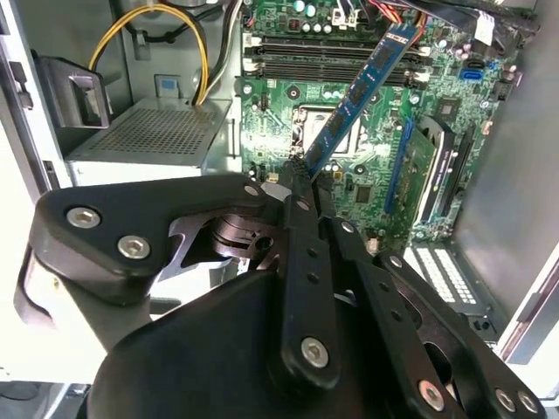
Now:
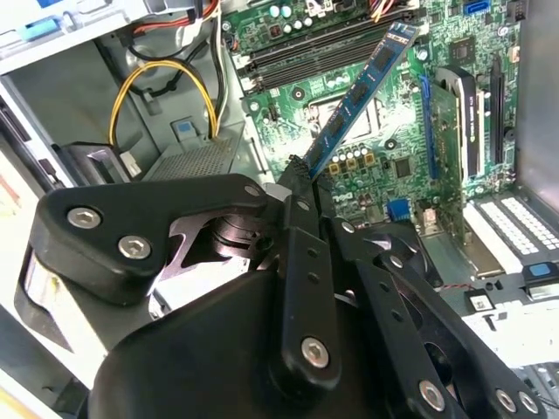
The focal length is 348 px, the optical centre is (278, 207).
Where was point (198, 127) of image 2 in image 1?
[182, 90]
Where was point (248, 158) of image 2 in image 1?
[223, 138]
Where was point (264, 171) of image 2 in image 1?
[233, 155]
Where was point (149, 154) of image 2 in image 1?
[122, 100]
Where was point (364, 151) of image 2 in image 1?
[335, 168]
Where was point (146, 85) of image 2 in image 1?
[142, 26]
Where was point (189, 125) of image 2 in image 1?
[174, 84]
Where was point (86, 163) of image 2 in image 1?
[64, 85]
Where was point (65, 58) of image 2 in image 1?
out of view
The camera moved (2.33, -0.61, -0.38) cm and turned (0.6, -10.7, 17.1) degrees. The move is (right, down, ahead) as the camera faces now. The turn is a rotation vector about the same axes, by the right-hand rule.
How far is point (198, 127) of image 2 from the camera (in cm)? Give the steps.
Match in image 1: (182, 90)
Lens distortion: small
Without the rotation = (182, 90) rotated by (-0.6, 10.7, -17.1) degrees = (221, 121)
Parallax in x = 221 - 198 = 23 px
Pixels from centre = 221 - 278 = -57 px
Depth = (focal length * move right - pixels from centre * move ahead) / parallax = (348 * 2.33 - (-57) * (-0.38)) / 23 = (810.84 - 21.66) / 23 = 789.18 / 23 = 34.3 cm
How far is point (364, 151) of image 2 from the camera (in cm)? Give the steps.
Match in image 1: (335, 168)
Lens distortion: small
Without the rotation = (335, 168) rotated by (-0.6, 10.7, -17.1) degrees = (389, 144)
Parallax in x = 389 - 364 = 25 px
Pixels from centre = 389 - 278 = 111 px
Depth = (focal length * move right - pixels from centre * move ahead) / parallax = (348 * 2.33 - 111 * (-0.38)) / 25 = (810.84 - (-42.18)) / 25 = 853.02 / 25 = 34.1 cm
